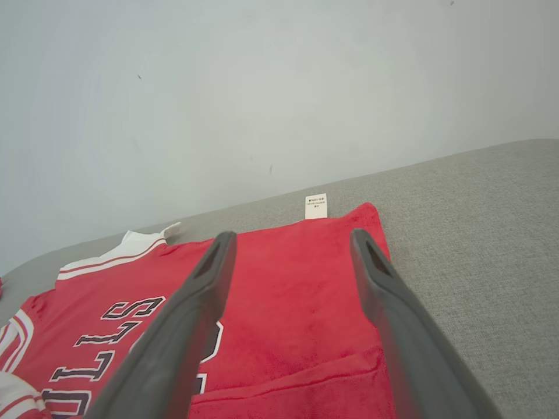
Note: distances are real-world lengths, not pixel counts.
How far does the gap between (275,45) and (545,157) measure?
1.479 ft

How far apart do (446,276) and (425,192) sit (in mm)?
144

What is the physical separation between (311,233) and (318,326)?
0.389ft

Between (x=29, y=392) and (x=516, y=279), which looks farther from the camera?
(x=29, y=392)

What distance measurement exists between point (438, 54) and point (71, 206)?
2.889ft

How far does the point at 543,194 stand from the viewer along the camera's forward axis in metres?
0.259

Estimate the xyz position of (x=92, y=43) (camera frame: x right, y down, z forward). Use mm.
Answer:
(-354, -315, 578)

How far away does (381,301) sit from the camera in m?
0.075

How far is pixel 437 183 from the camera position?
34.0 cm

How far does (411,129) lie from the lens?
0.541 m

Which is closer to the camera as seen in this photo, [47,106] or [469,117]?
[469,117]

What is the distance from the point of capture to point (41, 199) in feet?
2.500

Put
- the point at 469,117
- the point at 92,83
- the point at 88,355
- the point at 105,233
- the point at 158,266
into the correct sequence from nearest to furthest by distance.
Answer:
1. the point at 88,355
2. the point at 158,266
3. the point at 469,117
4. the point at 92,83
5. the point at 105,233

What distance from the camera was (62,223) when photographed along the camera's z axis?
2.577ft

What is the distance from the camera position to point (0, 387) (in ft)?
0.736

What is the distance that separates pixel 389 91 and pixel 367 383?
50.8cm

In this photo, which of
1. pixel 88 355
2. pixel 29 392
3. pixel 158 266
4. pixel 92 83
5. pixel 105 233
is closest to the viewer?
pixel 29 392

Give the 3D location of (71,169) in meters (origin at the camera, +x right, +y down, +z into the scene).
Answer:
(-0.486, -0.093, 0.706)

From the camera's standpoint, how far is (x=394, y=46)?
48.9 centimetres

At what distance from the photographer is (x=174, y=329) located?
70 mm

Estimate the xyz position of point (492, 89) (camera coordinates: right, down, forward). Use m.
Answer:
(0.382, -0.217, 0.487)

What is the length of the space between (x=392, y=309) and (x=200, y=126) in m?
0.603

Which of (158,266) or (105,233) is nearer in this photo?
(158,266)
